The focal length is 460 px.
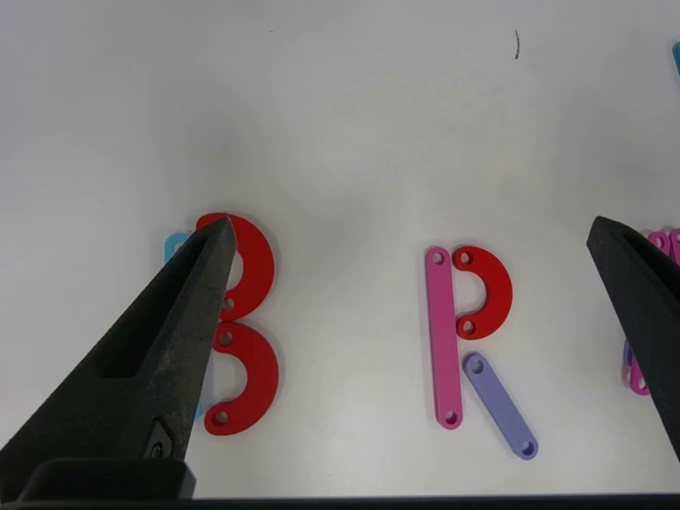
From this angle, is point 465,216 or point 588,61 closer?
point 465,216

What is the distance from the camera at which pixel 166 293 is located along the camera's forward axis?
96 millimetres

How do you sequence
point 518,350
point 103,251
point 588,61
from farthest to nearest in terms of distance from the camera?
point 588,61 → point 518,350 → point 103,251

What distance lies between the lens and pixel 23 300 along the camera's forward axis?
304 millimetres

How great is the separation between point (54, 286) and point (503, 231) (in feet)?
1.026

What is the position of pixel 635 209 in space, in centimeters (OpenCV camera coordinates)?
(24.8, -3.8, 36.0)

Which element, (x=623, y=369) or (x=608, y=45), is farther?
(x=608, y=45)

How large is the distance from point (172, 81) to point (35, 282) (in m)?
0.160

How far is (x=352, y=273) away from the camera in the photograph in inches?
12.92

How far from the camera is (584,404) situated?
33.7 centimetres

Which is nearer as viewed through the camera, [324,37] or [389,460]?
[389,460]

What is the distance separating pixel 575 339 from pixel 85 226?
36.1 centimetres

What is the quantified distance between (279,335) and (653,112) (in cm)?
36.7

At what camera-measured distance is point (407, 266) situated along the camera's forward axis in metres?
0.333

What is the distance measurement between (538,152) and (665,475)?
276 millimetres

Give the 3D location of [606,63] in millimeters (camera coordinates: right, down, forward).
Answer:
(231, -166, 373)

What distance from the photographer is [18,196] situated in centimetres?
31.0

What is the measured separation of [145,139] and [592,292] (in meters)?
0.352

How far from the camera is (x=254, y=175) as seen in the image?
0.328 m

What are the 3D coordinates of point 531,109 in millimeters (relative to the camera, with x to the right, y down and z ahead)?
(157, -119, 359)

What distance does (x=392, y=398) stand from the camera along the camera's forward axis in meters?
0.322

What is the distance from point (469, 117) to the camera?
35.1 cm

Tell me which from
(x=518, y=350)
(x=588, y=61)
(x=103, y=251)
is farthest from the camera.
(x=588, y=61)
